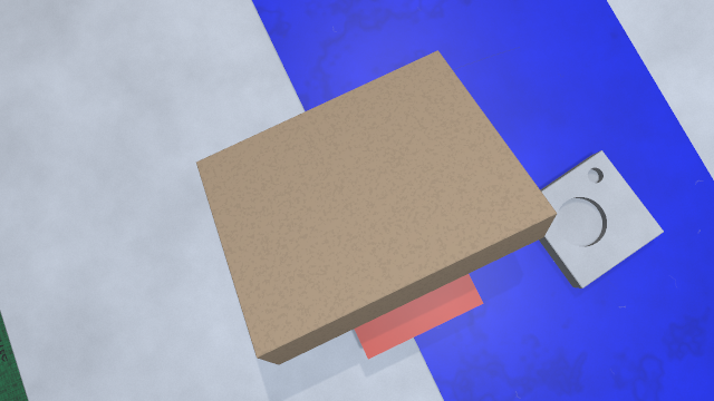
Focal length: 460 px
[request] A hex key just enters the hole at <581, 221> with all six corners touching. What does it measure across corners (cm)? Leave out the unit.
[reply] 3.2
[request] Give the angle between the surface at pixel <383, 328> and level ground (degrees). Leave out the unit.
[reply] 0
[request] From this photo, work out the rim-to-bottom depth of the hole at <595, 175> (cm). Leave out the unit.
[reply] 0.6
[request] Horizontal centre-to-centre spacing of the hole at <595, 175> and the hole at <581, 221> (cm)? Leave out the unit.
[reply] 3.2
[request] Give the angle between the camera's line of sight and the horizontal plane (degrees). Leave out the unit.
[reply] 83
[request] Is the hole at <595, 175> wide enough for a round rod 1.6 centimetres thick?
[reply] No
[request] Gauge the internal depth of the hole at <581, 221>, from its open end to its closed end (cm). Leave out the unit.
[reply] 0.6
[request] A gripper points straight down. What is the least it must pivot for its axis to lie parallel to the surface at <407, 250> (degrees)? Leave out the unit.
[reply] 70
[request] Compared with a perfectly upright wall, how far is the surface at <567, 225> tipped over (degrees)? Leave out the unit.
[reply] 90
